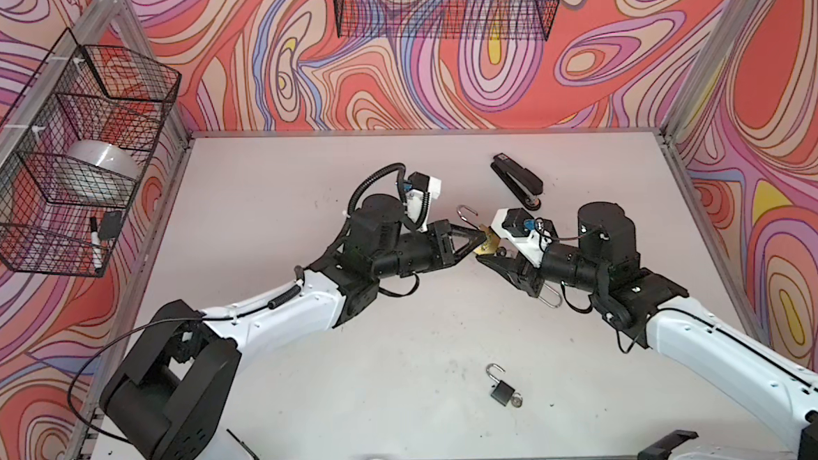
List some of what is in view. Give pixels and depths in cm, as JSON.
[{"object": "small black padlock", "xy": [503, 392], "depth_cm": 83.9}, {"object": "white tape roll", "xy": [101, 171], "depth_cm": 70.7}]
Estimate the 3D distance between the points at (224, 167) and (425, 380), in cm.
78.4
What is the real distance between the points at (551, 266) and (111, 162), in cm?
65.3
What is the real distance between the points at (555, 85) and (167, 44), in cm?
86.1
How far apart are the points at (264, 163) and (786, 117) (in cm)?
110.6
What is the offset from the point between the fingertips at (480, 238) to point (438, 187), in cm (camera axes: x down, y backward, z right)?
-7.9, 2.0, -6.6
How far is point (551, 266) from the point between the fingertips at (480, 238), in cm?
12.8
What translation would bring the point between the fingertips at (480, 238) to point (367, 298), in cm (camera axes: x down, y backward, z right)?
6.4, 13.6, -16.6
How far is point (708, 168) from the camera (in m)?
1.145
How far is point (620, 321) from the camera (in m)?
0.607
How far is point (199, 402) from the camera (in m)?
0.437
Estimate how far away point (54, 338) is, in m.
0.813
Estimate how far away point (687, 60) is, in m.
1.151
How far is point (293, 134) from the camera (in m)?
1.280
